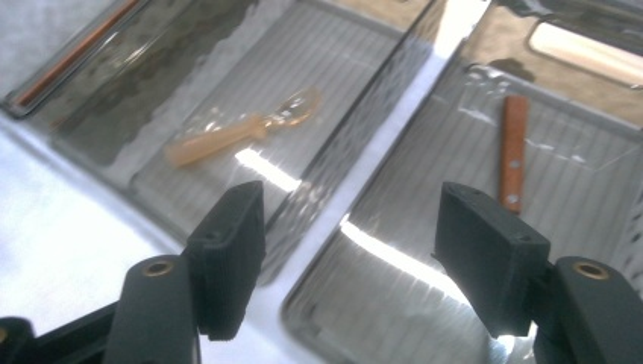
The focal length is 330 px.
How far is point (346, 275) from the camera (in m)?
0.227
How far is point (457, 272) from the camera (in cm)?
8.7
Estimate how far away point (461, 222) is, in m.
0.084
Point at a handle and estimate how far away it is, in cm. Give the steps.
Pixel: (188, 149)
Edges: (167, 157), (265, 123)
Size in the image = sqrt((265 - 167)^2 + (157 - 123)^2) = 104 px
Actual size ≈ 8.2 cm
Depth = focal length * actual size / size in the image = 330 * 8.2 / 104 = 26.0 cm
